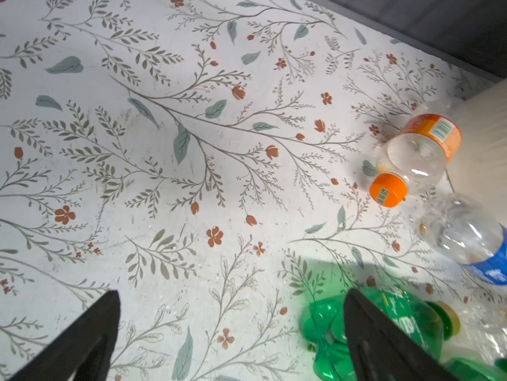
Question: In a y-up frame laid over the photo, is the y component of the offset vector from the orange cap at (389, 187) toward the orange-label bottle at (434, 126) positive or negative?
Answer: Positive.

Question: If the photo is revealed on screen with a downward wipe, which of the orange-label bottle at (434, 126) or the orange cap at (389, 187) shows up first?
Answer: The orange-label bottle.

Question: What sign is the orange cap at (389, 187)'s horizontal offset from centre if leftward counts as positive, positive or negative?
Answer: Negative.

